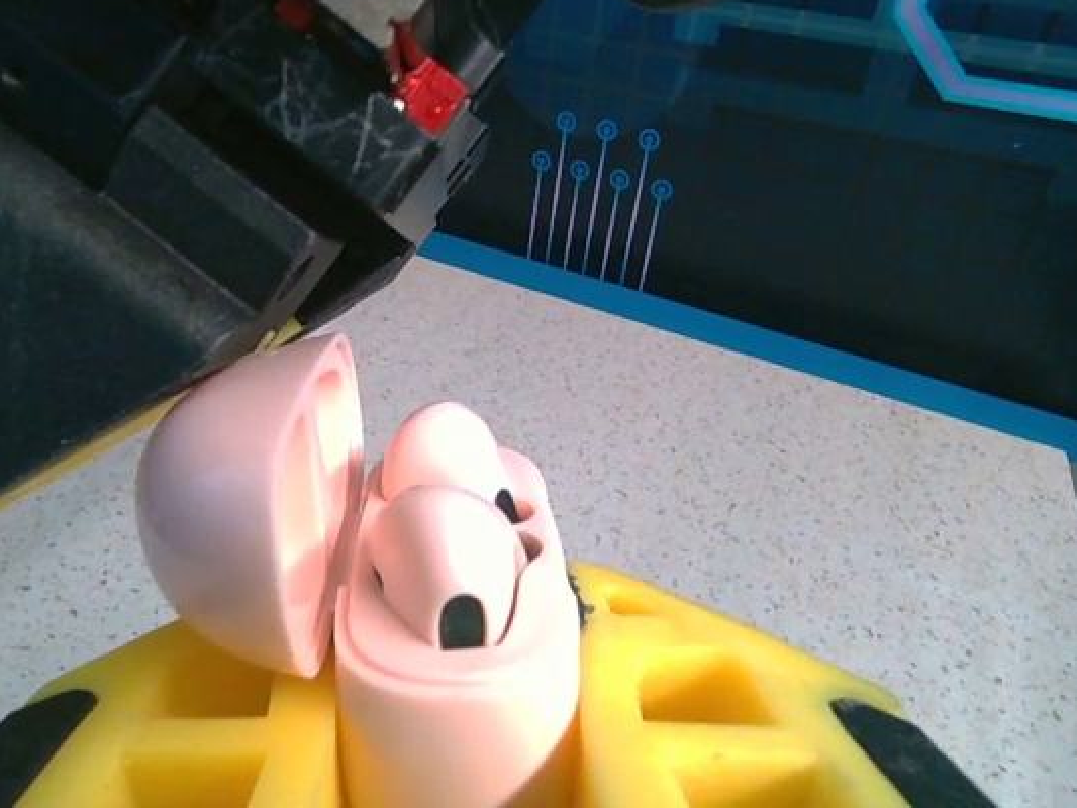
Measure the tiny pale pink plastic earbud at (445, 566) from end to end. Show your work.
Actual size ≈ 1.2 cm
Edges: (367, 545), (515, 586)
Size in pixels = √((515 - 367)² + (586 - 545)²) = 154 px
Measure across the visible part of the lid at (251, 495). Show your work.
Actual size ≈ 2.7 cm
Edges: (251, 356), (251, 661)
Size in pixels = 661 - 356 = 305 px
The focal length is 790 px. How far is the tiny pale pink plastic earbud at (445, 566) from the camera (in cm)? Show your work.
Distance from the camera = focal length · actual size / size in pixels = 790 · 1.2 / 154 = 6.2 cm
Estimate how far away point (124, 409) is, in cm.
6.9
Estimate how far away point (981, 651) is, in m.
0.385
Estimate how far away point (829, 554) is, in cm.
43.5
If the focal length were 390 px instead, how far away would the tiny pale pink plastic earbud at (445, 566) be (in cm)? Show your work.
Distance from the camera = focal length · actual size / size in pixels = 390 · 1.2 / 154 = 3.0 cm
